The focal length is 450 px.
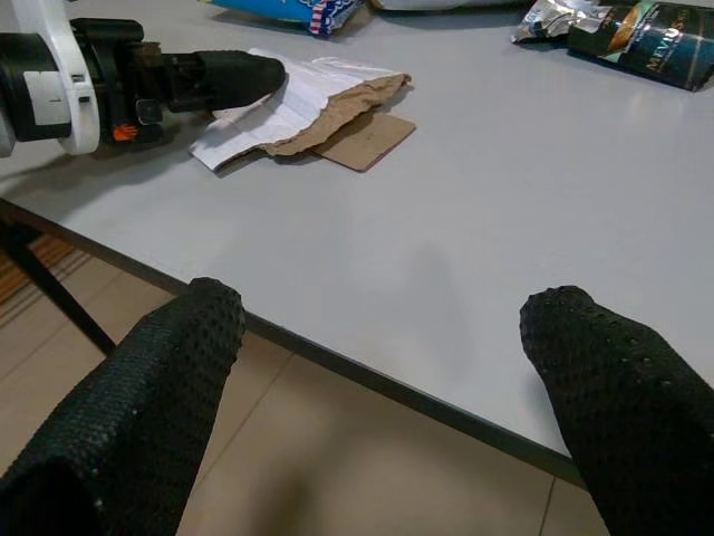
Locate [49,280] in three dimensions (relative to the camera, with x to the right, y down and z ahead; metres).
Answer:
(-0.429, 0.021, 0.639)

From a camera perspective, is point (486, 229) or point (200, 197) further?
point (200, 197)

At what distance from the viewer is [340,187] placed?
0.23 metres

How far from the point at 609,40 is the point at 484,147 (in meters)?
0.12

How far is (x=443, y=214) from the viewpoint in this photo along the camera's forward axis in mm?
206

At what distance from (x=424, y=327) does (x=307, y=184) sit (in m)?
0.10

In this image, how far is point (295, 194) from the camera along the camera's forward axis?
22.8 cm

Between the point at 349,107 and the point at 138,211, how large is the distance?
0.13 m

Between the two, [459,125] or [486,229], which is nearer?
[486,229]

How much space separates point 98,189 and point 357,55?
197 mm

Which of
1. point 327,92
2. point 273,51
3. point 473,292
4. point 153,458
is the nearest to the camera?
point 153,458

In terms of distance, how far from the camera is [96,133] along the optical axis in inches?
8.56

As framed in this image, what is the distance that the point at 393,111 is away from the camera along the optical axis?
0.887ft

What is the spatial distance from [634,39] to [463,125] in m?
0.12

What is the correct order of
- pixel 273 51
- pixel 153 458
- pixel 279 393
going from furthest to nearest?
1. pixel 279 393
2. pixel 273 51
3. pixel 153 458

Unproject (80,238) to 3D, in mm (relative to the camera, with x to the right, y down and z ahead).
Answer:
(-136, -14, 226)

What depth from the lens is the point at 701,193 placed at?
7.72 inches

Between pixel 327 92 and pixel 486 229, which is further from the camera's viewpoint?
pixel 327 92

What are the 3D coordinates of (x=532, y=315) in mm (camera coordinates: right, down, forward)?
(38, 11, 95)

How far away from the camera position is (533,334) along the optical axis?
95 millimetres

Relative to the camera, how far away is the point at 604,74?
27.5 centimetres

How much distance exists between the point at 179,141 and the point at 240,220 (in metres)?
0.09

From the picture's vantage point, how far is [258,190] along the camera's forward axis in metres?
0.23
